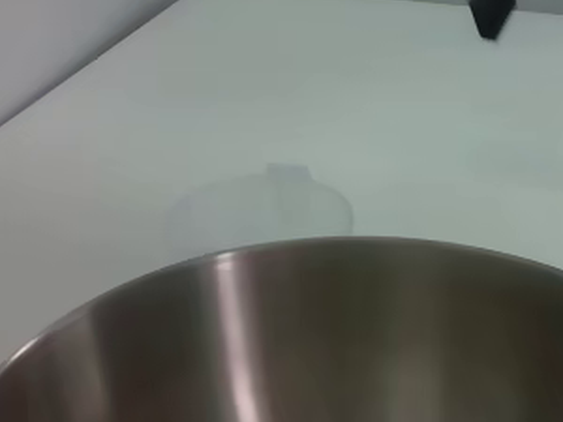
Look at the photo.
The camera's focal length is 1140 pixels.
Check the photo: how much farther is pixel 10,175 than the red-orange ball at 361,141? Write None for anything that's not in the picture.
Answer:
None
